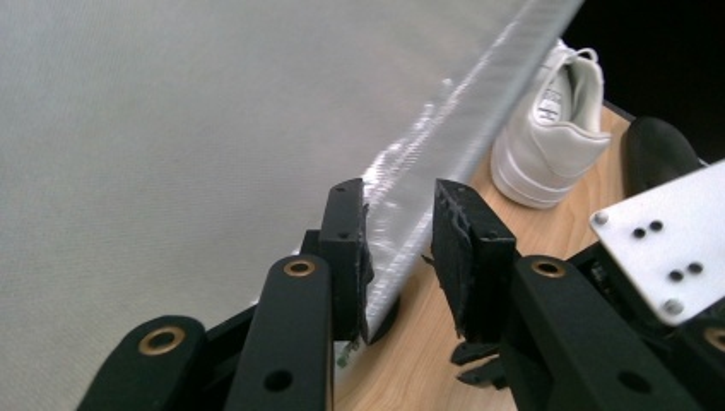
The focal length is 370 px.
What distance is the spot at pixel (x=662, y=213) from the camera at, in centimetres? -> 15.8 cm.
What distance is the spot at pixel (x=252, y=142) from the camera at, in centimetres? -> 14.4 cm.
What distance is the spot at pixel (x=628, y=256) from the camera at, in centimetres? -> 15.9 cm.
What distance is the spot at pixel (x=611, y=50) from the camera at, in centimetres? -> 92.9 cm.
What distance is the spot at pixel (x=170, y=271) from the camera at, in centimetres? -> 12.5 cm.
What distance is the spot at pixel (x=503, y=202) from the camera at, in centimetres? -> 39.3 cm.
